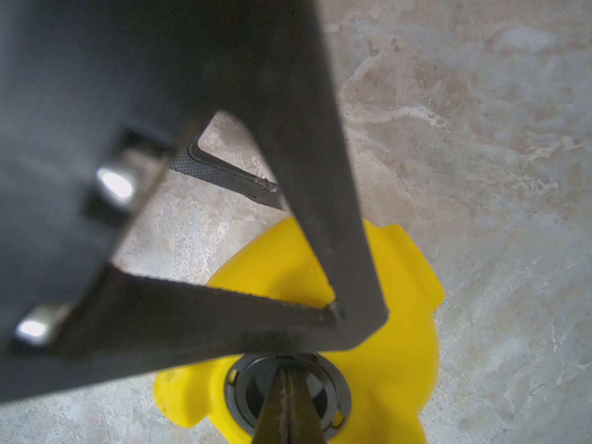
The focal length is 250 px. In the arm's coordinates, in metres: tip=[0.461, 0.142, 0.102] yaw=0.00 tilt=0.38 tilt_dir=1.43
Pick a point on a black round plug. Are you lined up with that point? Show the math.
Black round plug: at (249, 388)
Where the gripper would land: (280, 297)
Offset right in the image: about -0.014 m
Offset up in the image: about -0.003 m
Image right, in the arm's axes = (cos(yaw), sin(yaw)) = (cos(0.00), sin(0.00)) = (1.000, 0.000)
Image up, in the arm's axes = (-sin(yaw), cos(yaw)) = (0.000, 1.000)
Move = offset right * image right + offset up * image up = -0.014 * (1.000, 0.000) + (-0.003) * (0.000, 1.000) = (-0.014, -0.003) m
Goal = tip + move = (0.461, 0.142) + (-0.014, -0.003) = (0.447, 0.139) m
Distance to move = sqrt((-0.014)^2 + (-0.003)^2) = 0.014 m
Lined up (within 0.02 m)? 0.014 < 0.02, so yes
